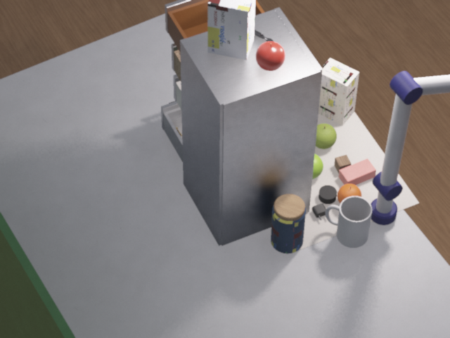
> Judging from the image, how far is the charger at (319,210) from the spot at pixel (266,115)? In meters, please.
0.46m
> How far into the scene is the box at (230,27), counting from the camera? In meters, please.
3.19m
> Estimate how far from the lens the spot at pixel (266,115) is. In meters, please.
3.27m
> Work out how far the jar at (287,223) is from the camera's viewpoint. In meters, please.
3.48m
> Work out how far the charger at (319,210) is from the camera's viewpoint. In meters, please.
3.65m
